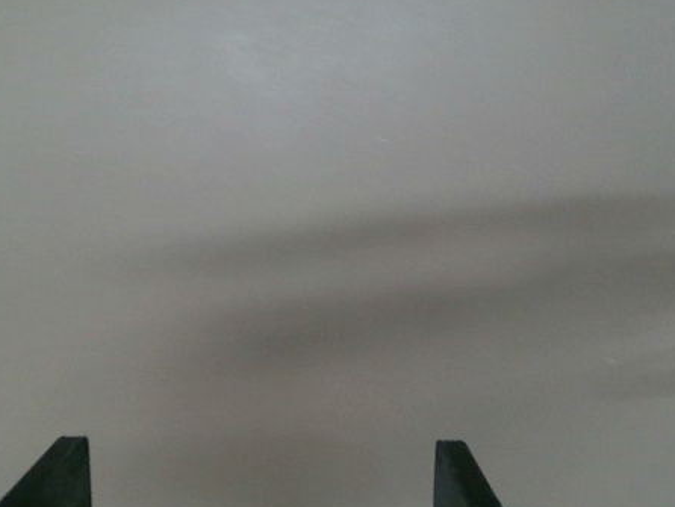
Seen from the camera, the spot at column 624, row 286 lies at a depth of 57.3cm.
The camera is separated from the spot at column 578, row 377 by 59.3cm.
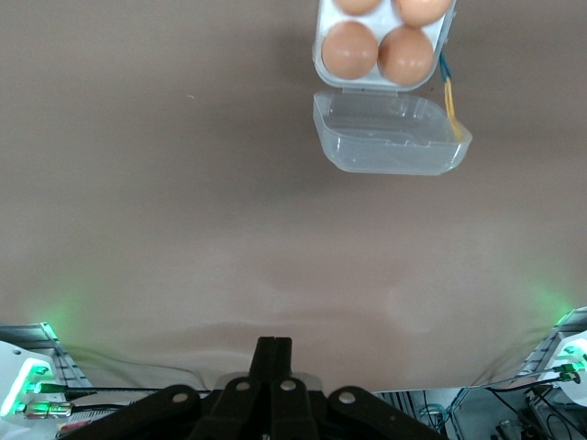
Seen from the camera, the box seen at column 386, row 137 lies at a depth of 23.0cm.
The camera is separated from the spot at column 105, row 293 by 49.1cm.
